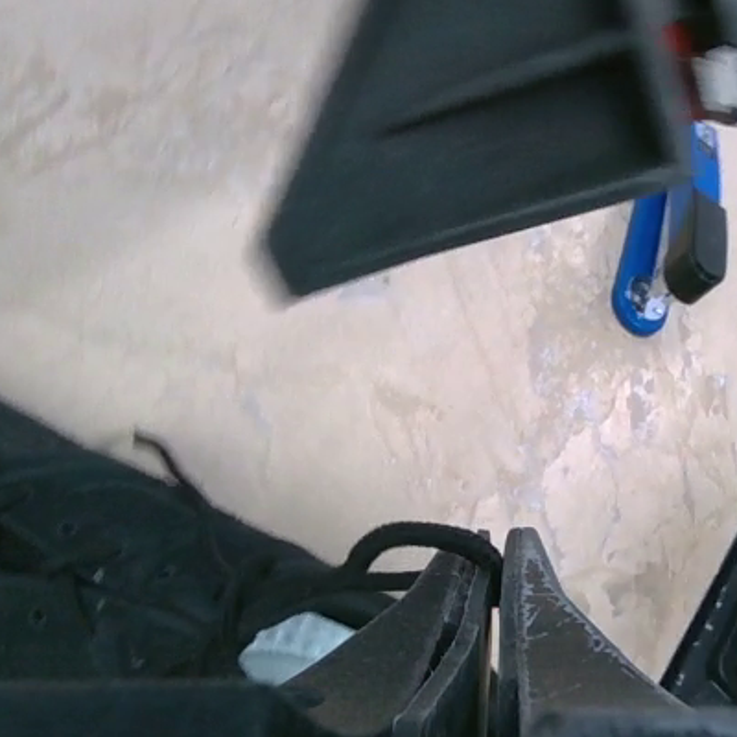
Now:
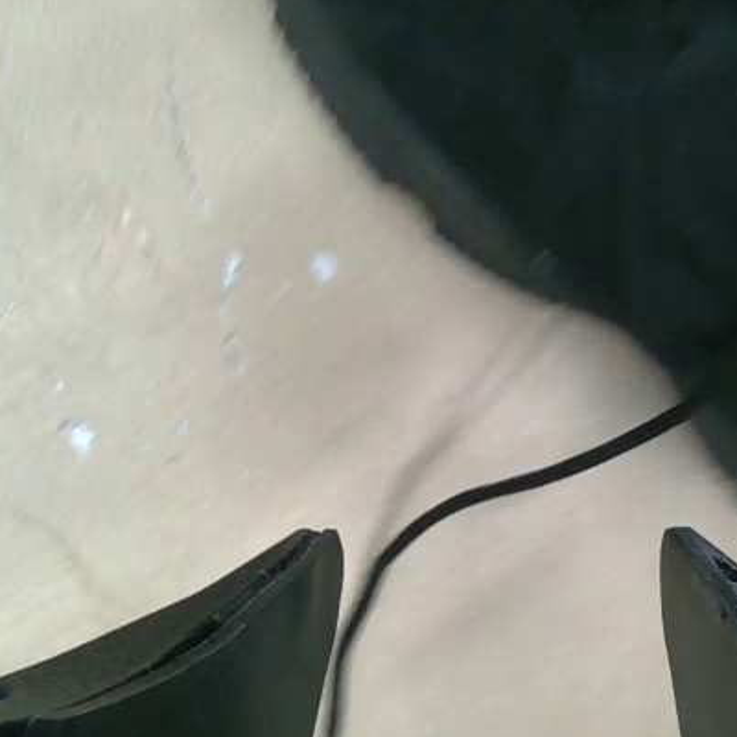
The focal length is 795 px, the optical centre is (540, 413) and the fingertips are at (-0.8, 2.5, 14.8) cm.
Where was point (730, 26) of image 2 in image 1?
[9, 582]
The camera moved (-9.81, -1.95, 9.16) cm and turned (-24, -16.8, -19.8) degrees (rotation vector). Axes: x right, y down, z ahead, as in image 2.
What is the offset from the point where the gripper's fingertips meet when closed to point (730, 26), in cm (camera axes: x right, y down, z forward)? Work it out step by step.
In image 1: (9, 582)
Lens distortion: small
With the camera's turn undone = (9, 582) rotated by (24, 16.8, 19.8) degrees = (315, 112)
Disparity in x = 315 - 730 = -415 px
Pixels from centre = 315 - 540 = -225 px
Depth = (focal length · move right - pixels from centre · move ahead) / disparity = (795 · (-9.81) - (-225) · 9.16) / (-415) = (-7798.95 - (-2061)) / (-415) = -5737.95 / (-415) = 13.8 cm
Right of the camera = (x - centre x) · depth / focal length = (730 - 540) · 13.8 / 795 = 3.3 cm
Down from the camera = (y - centre y) · depth / focal length = (26 - 413) · 13.8 / 795 = -6.7 cm
Offset = (right, down, depth) - fingertips = (3.3, -6.7, 13.8) - (-0.8, 2.5, 14.8) = (4.1, -9.2, -1.0) cm
Between the fingers? no
